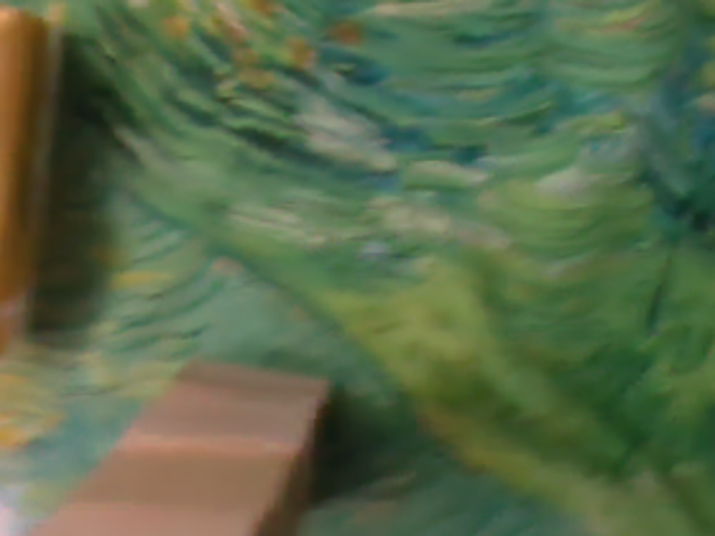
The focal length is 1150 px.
measured depth of the point at (121, 394) (cm) = 50.9
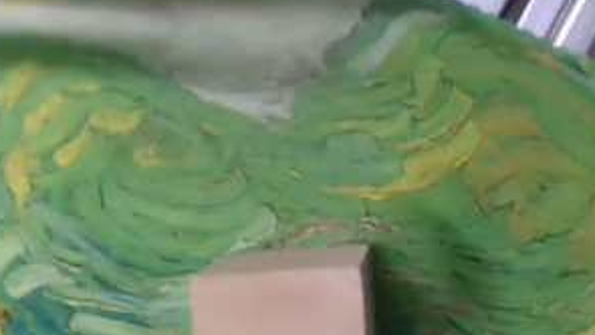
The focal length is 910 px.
measured depth of the point at (577, 309) (cm) = 36.5
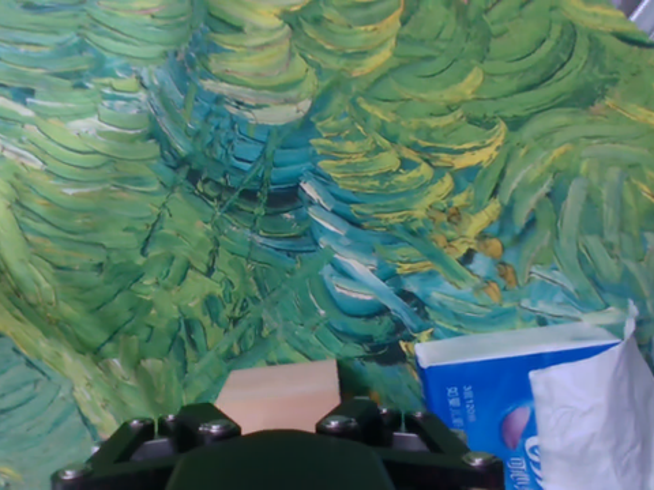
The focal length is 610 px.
measured depth of the point at (590, 381) (cm) = 29.9
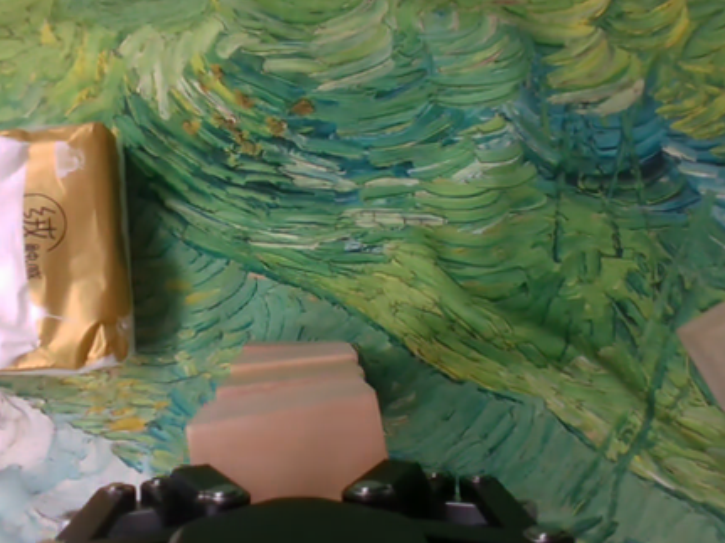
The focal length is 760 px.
measured depth of the point at (628, 506) (cm) = 48.2
